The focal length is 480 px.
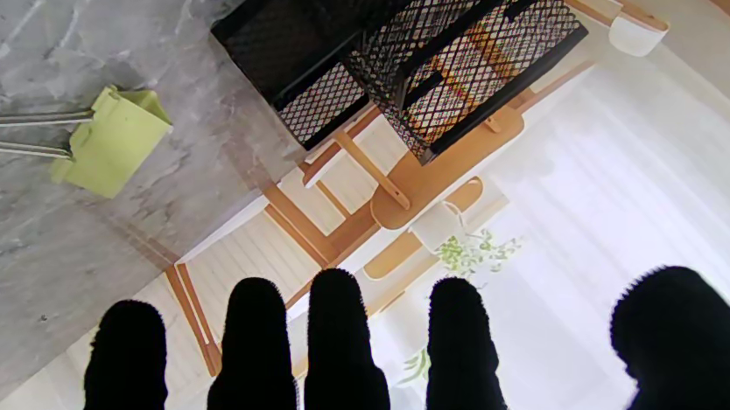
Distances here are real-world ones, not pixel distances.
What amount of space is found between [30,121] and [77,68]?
0.03 metres

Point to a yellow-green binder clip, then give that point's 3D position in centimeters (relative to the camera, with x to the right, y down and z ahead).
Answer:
[109,140], at (-10.7, -2.7, 20.3)

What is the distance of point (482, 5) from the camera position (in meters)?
0.21

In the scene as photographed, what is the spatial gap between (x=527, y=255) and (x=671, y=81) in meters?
0.23

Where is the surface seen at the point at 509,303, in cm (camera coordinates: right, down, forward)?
(13.6, 9.3, 44.1)

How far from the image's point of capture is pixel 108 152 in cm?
20.6

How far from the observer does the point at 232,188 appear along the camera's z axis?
425mm

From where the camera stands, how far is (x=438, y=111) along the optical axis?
0.26 metres

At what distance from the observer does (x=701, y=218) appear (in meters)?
0.44

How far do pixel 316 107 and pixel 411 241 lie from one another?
21.2cm

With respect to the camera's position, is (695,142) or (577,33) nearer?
(577,33)

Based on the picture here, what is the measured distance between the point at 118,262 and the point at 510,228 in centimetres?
34.7

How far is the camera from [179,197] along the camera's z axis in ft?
1.15

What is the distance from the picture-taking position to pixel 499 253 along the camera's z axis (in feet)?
1.49

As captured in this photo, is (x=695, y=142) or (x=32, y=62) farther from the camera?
(x=695, y=142)

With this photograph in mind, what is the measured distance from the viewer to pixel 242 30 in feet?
0.68

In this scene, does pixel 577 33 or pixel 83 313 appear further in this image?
pixel 83 313

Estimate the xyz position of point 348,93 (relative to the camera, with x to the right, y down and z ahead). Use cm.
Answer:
(-1.0, -6.8, 30.2)
